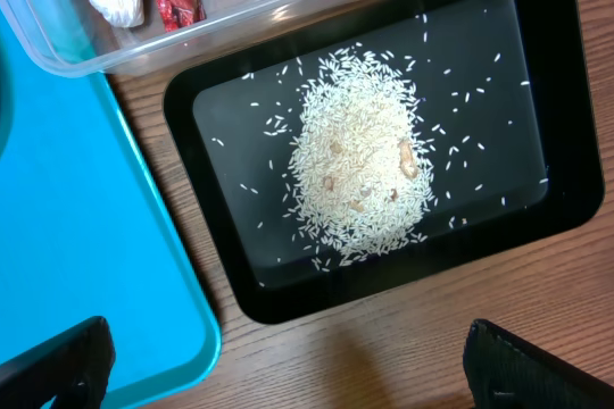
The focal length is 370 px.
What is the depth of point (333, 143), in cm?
27.8
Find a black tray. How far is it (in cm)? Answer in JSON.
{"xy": [541, 147], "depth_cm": 28.6}
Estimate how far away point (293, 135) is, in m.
0.277
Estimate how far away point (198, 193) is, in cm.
27.1
